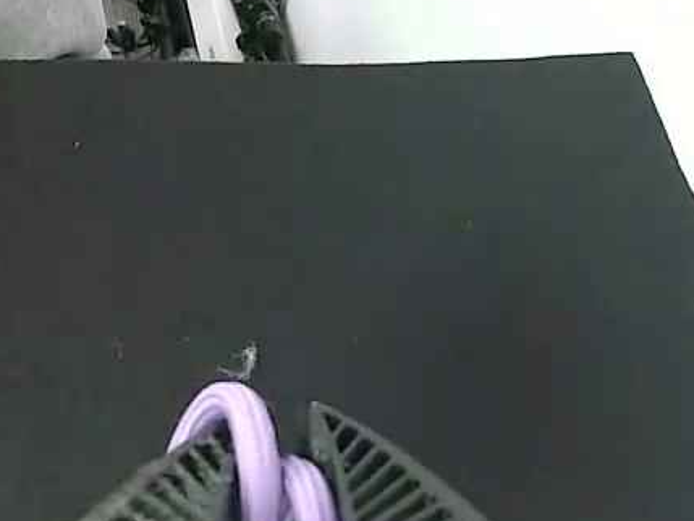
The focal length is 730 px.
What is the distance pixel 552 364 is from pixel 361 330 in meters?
0.095

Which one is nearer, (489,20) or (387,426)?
(387,426)

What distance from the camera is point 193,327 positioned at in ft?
1.074

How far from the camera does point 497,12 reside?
1.904ft

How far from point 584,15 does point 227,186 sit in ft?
0.908

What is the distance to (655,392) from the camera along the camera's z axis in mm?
360

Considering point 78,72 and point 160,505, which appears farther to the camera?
point 78,72

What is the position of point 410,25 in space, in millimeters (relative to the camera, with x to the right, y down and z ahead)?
(60, -225, 721)

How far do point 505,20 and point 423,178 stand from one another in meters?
0.249

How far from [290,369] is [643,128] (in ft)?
0.820

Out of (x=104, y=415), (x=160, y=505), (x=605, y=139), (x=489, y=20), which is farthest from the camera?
(x=489, y=20)

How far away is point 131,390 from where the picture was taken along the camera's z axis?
0.311m

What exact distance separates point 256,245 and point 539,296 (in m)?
0.143

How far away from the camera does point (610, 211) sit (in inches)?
15.70

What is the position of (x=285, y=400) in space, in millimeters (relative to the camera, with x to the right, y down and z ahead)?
(-27, 62, 322)

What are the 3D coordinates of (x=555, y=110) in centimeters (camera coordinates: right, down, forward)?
(11.7, -8.3, 42.0)

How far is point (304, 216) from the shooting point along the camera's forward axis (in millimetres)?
361

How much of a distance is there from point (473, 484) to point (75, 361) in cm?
18.2

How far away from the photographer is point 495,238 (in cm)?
37.8

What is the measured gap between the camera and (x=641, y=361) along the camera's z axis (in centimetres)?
36.6

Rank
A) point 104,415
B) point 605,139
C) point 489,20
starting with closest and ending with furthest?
point 104,415
point 605,139
point 489,20

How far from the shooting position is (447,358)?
0.346m
